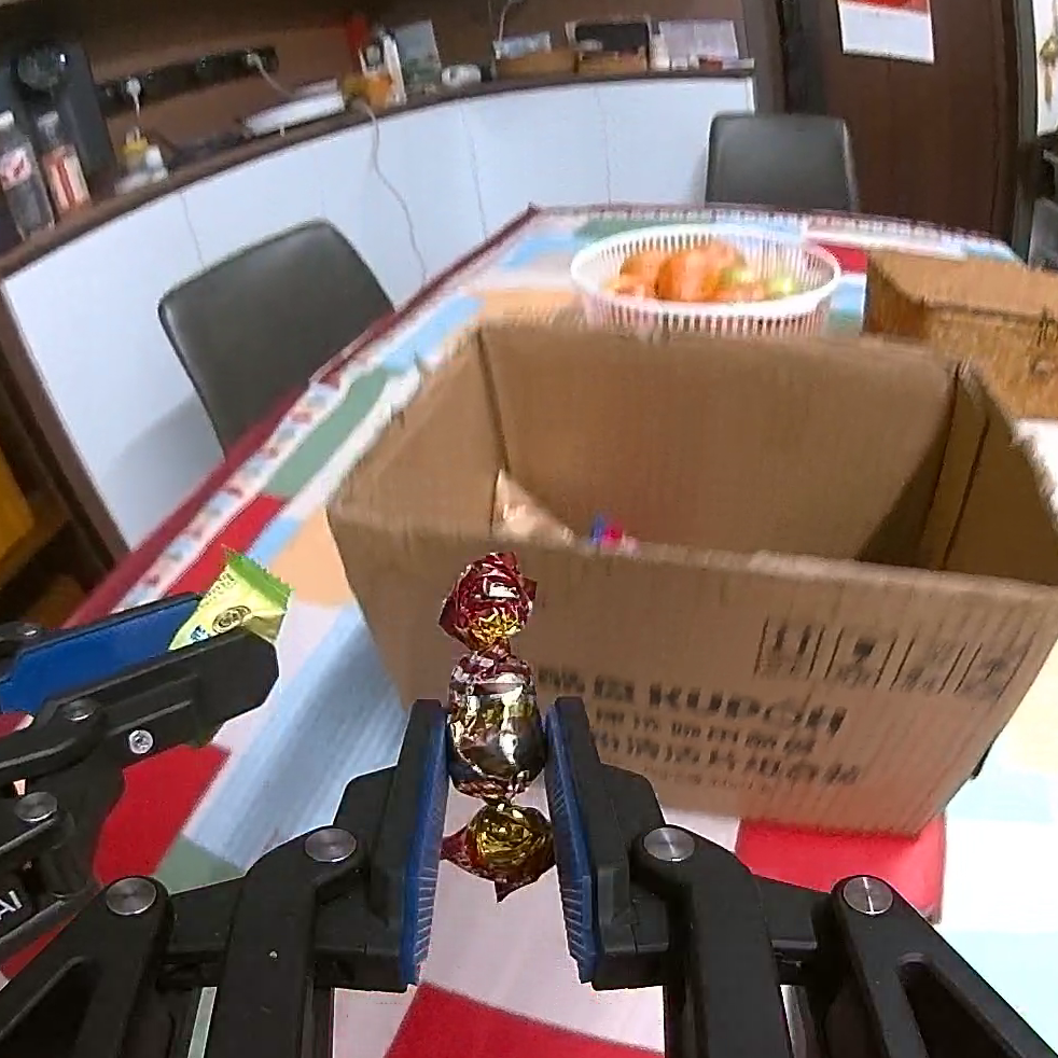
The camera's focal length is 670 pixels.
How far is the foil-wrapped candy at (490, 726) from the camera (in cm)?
10.8
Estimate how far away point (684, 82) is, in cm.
147.6
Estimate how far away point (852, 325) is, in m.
0.576
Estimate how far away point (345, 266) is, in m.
0.970
